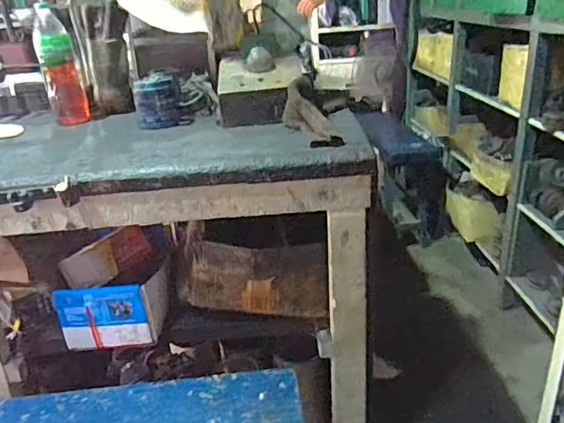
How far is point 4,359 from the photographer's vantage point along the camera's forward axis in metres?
1.016

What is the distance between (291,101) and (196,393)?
58.0 cm

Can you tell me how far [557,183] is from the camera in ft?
5.038

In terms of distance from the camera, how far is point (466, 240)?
6.772 ft

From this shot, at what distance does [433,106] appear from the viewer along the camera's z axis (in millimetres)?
2565

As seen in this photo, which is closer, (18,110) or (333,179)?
(333,179)

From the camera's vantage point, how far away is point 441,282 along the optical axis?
6.503 feet

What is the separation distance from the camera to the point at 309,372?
48.58 inches

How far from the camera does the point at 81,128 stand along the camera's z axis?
1152 mm

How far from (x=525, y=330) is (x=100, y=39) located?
1.580 meters

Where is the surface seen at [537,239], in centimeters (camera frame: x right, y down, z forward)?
(81.6, 8.9, 162.8)

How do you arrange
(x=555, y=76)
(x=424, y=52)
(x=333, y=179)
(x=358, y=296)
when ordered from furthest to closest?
(x=424, y=52) → (x=555, y=76) → (x=358, y=296) → (x=333, y=179)

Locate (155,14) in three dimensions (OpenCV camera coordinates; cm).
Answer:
(-31.6, -49.4, 127.0)

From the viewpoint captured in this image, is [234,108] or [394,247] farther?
[394,247]

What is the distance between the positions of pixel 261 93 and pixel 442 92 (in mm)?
1698

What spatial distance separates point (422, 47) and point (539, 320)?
1.454m

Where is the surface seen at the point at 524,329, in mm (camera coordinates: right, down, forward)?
(821, 399, 1723)

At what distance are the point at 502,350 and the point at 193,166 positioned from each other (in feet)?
4.667

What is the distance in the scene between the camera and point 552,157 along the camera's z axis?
5.066 feet

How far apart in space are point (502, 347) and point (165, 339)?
1.210 meters

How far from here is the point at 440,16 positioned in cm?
229.5

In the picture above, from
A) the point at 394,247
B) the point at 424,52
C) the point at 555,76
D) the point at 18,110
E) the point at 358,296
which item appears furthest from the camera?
the point at 424,52

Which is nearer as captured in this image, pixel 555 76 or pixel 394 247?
pixel 555 76
